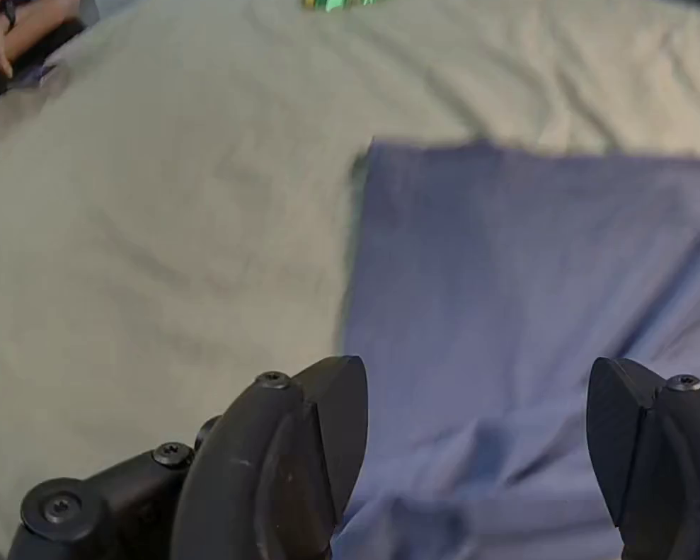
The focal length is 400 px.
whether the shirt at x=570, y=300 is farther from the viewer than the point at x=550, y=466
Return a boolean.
True

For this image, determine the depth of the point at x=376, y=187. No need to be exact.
287 millimeters.

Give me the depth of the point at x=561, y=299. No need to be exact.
219 millimeters.

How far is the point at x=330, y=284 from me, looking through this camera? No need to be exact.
253 millimeters.

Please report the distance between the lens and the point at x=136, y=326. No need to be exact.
253 millimeters.

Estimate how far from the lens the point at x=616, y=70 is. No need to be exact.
358 millimeters.

